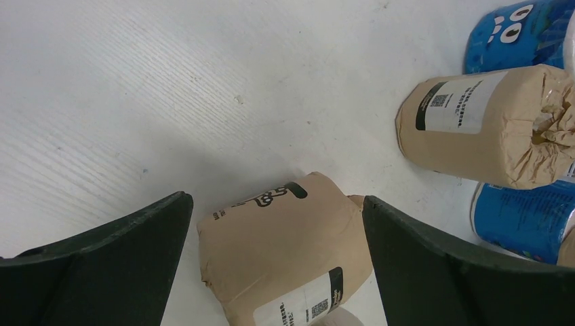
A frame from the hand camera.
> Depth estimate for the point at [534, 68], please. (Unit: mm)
Around 230 millimetres.
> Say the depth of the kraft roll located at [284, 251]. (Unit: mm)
Around 196 millimetres.
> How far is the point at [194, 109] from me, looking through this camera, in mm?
Around 245 millimetres.
